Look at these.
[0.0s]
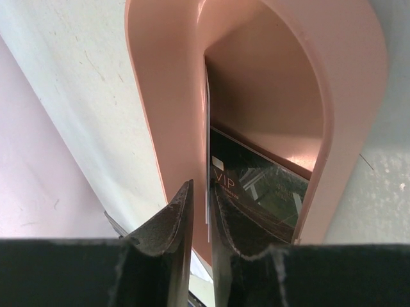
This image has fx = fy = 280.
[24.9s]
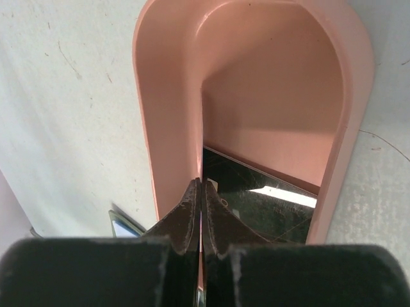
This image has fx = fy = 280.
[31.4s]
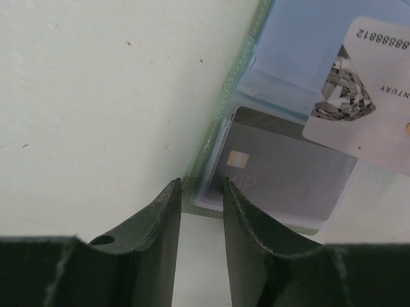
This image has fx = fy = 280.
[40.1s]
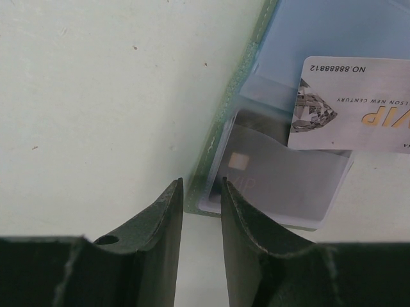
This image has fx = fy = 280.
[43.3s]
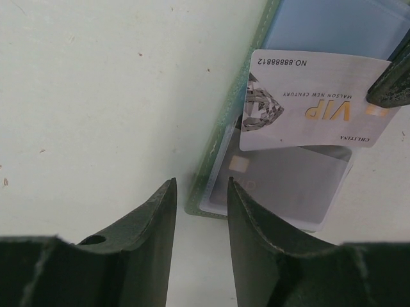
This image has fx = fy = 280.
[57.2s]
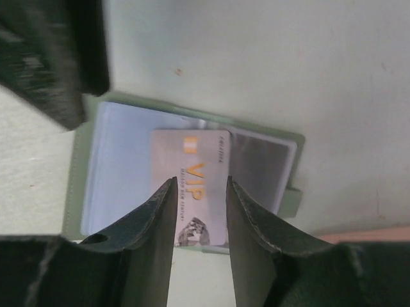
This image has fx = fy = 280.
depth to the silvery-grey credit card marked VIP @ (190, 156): 19.5cm.
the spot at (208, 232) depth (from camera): 21.1cm.
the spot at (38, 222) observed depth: 19.0cm.
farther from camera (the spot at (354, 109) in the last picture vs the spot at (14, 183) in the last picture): The spot at (354, 109) in the last picture.
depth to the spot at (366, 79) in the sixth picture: 21.2cm.
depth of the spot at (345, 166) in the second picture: 13.3cm.
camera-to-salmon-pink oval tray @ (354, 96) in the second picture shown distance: 10.5cm.
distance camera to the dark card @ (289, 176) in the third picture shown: 15.9cm.
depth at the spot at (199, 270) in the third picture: 19.0cm.
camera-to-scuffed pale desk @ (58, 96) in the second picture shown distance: 30.6cm.
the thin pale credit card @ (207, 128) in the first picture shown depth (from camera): 17.3cm.
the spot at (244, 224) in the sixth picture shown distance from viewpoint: 8.7cm.
